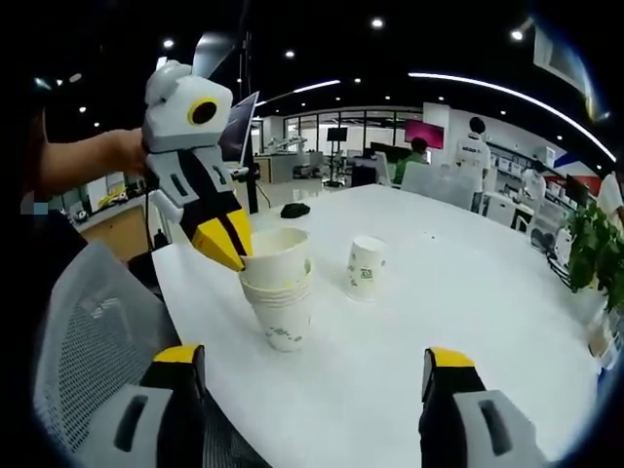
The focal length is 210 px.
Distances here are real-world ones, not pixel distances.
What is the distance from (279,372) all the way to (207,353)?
0.096 meters

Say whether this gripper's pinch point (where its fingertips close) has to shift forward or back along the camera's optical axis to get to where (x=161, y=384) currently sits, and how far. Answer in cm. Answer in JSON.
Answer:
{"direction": "back", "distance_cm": 7.3}

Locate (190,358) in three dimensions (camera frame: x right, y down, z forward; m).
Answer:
(-0.061, 0.054, 0.080)

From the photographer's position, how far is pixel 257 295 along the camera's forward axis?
17.1 cm

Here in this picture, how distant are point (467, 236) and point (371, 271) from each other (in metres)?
0.516

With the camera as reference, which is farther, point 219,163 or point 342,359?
point 342,359

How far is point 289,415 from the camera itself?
0.502 feet

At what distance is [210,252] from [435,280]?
38.1 centimetres

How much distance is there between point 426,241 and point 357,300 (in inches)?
12.78

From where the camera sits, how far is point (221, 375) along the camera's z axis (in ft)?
0.612

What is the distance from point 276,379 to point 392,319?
179 mm

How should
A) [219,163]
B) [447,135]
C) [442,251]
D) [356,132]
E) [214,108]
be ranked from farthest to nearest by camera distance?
1. [356,132]
2. [447,135]
3. [442,251]
4. [219,163]
5. [214,108]

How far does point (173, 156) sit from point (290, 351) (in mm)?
244

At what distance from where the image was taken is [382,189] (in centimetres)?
107.5

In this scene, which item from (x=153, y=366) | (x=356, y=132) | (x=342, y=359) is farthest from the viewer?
(x=356, y=132)

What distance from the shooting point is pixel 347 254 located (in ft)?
1.416

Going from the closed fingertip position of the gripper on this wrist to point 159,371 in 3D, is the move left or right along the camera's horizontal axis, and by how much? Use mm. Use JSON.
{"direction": "left", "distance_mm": 81}

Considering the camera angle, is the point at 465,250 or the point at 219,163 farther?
the point at 465,250

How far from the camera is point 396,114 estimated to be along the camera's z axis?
14.432ft

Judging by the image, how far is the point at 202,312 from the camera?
0.898 ft

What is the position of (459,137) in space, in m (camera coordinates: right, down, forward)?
(3.475, -2.673, 3.369)

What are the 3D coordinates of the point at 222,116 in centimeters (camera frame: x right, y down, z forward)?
(-8.2, -12.3, 14.5)

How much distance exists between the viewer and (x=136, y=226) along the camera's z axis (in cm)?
124.4

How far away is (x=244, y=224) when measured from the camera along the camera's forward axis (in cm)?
17.6

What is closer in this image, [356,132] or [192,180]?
[192,180]

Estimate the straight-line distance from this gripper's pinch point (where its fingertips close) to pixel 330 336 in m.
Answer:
0.132

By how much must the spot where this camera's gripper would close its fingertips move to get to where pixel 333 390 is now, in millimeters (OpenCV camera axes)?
(11, 92, 53)
